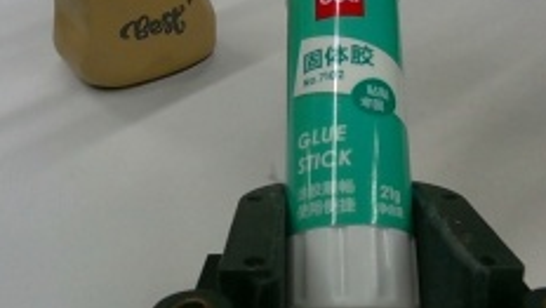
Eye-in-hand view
**Question:** Give me the depth of the glue stick at (x=349, y=109). Give it in centimeters. Roughly is fine. Number only.
**Answer:** 9

**Question:** Depth estimate for the point at (x=20, y=186), please. Give it in centimeters. Roughly is fine. Number only.
**Answer:** 22

**Question:** Distance of the tan pouch at (x=130, y=8) from the lens? Give it in centimeters. Roughly is fine. Number only.
**Answer:** 25

**Question:** Judging from the image, how far is the glue stick at (x=349, y=109) from the tan pouch at (x=130, y=8)? Give it in centimeters. Roughly is fine. Number only.
**Answer:** 19

**Question:** Can you tell how far the point at (x=222, y=125) is from the camera? Give it in centimeters. Roughly is fine. Number only.
**Answer:** 25

**Question:** Is the gap between the camera and the point at (x=180, y=55) smaller than 40 cm? Write 1 for yes and 0 for no.
**Answer:** 1

**Question:** Is the point at (x=90, y=3) more distant from the camera than 10 cm? Write 1 for yes and 0 for no.
**Answer:** 1

